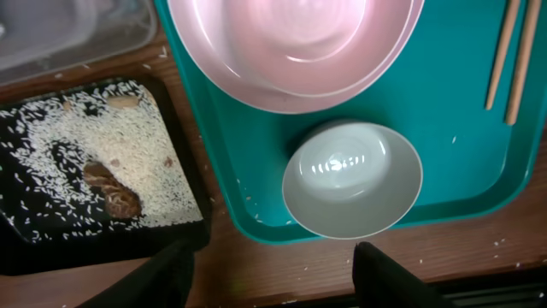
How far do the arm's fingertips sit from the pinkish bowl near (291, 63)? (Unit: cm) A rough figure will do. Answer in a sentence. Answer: The distance from the fingertips to the pinkish bowl near (291, 63) is 17cm.
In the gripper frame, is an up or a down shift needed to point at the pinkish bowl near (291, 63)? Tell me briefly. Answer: Move the gripper up.
